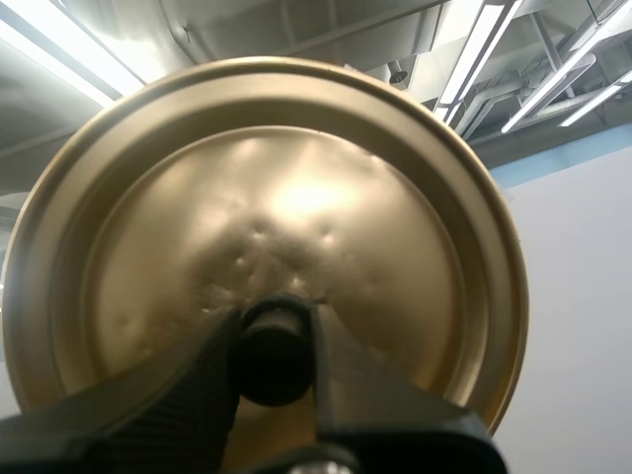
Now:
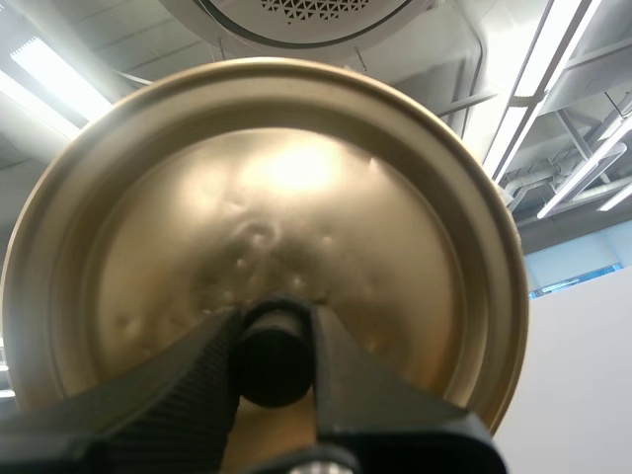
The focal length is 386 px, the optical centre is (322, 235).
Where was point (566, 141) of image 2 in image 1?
[538, 50]
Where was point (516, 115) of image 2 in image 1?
[491, 15]
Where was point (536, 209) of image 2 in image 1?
[501, 124]
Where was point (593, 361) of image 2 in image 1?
[546, 254]
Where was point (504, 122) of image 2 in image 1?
[477, 24]
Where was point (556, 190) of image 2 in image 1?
[522, 103]
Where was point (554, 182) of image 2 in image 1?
[521, 95]
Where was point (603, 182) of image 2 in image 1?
[568, 96]
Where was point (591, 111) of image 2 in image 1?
[566, 16]
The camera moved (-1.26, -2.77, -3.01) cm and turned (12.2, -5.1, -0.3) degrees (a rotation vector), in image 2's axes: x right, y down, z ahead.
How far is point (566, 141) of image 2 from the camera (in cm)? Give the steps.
Match in image 1: (538, 50)
Lens distortion: small
With the camera's turn undone = (538, 50) rotated by (-12.2, 5.1, 0.3) degrees = (568, 137)
Shift in y = 137 − 141 = -4 px, too small to triangulate
Estimated depth ≈ 304.2 cm
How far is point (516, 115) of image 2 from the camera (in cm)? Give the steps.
Match in image 1: (491, 15)
Lens distortion: small
With the camera's turn undone = (491, 15) rotated by (-12.2, 5.1, 0.3) degrees = (517, 108)
Shift in y = 108 − 115 = -7 px, too small to triangulate
Estimated depth ≈ 181.3 cm
